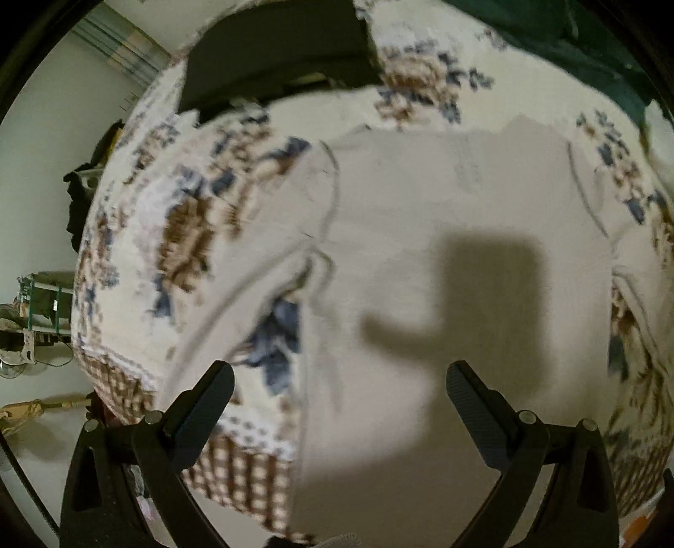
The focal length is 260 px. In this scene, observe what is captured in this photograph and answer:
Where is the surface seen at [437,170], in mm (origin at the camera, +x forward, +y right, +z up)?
(236, 105, 122)

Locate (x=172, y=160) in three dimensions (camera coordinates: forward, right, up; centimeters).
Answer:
(35.7, -29.4, 22.7)

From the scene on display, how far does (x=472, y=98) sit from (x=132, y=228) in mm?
586

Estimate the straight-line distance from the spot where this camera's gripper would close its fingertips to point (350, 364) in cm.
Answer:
11.0

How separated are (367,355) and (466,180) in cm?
20.2

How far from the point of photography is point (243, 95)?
27.3 cm

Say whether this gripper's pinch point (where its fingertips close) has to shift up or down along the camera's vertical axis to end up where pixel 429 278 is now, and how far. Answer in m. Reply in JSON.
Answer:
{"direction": "up", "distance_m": 0.043}

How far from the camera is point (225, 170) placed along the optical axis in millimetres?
310

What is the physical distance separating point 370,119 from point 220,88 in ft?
0.70

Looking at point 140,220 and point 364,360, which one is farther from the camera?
point 140,220

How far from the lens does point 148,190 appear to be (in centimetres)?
36.8

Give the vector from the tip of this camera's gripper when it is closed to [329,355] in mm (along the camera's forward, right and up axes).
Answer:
(108, -6, -30)

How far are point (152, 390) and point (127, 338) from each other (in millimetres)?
110

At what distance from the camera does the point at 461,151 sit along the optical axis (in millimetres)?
230

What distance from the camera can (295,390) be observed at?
0.24 metres

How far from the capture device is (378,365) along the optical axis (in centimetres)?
22.7

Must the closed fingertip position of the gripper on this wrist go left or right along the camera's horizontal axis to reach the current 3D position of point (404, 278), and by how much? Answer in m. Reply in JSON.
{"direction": "right", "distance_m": 0.063}

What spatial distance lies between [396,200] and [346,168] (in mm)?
67

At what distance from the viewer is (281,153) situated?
0.29 m

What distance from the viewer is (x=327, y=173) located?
0.27 meters

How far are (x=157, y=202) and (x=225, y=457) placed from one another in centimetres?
40.8

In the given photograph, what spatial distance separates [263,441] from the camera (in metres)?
0.24

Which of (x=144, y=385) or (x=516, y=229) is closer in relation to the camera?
(x=516, y=229)

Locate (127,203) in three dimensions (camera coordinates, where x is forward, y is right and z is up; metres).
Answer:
(0.391, -0.439, 0.176)
